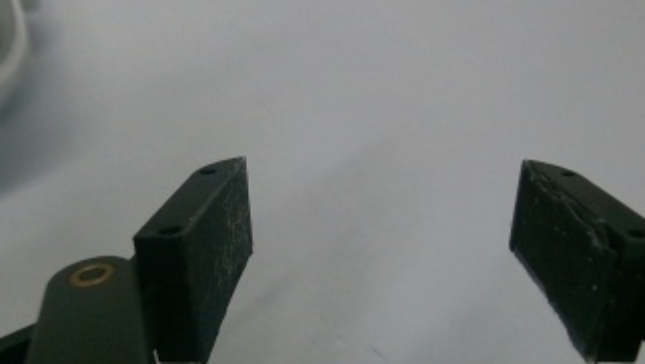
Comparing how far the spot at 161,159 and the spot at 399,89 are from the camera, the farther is the spot at 399,89.
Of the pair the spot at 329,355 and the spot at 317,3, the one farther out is the spot at 317,3.
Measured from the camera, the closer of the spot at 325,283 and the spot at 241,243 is the spot at 241,243.
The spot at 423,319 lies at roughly 15.6 cm from the camera.
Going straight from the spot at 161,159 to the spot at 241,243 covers 8.1 cm.
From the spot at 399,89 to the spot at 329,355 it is 12.2 cm.
